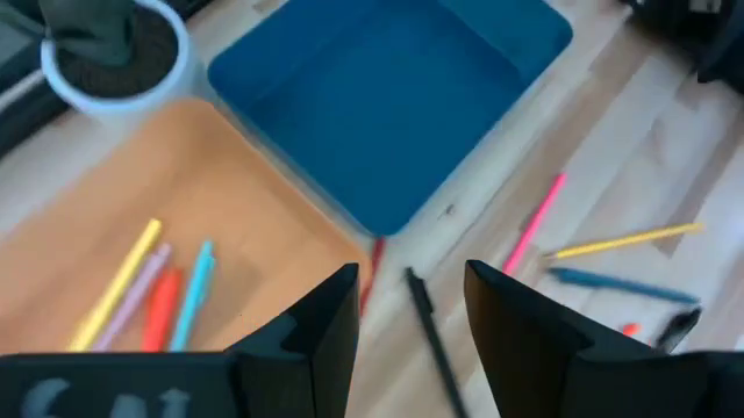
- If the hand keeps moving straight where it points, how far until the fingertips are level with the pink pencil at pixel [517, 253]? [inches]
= 8.1
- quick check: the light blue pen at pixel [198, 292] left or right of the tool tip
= left
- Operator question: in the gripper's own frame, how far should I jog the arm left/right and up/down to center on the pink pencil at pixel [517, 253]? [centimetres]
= right 11.6 / down 9.3
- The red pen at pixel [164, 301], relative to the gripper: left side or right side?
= left
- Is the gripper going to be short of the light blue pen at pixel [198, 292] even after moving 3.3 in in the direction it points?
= Yes
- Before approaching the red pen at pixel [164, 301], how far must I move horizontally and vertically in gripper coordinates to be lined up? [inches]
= left 6.8 / down 4.1
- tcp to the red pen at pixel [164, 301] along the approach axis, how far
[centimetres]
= 14.7
